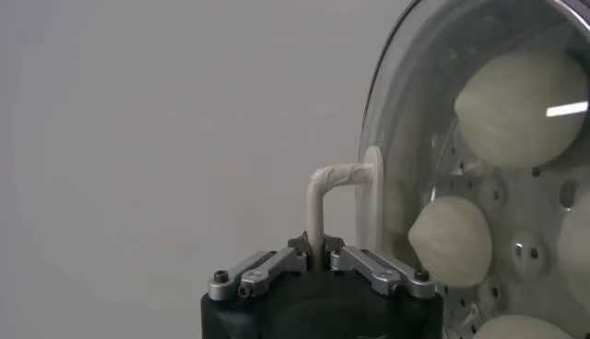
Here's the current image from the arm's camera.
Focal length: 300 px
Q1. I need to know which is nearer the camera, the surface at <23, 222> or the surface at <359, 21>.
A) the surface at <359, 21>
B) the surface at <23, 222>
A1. B) the surface at <23, 222>

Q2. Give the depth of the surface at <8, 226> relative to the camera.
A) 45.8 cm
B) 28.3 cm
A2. A) 45.8 cm

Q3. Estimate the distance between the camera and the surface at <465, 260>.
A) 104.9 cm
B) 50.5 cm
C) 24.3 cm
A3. C) 24.3 cm

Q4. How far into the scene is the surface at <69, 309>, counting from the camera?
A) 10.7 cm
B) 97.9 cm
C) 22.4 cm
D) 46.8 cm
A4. D) 46.8 cm

